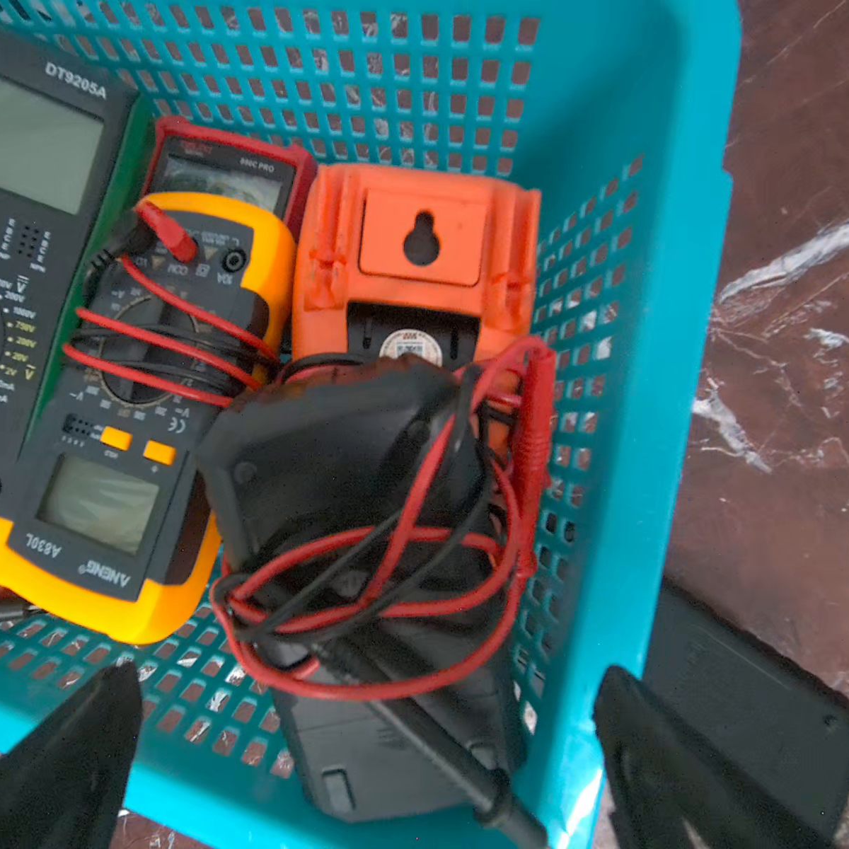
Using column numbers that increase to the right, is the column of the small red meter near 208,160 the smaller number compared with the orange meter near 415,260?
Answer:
yes
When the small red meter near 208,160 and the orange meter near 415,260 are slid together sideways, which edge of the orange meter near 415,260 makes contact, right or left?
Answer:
left
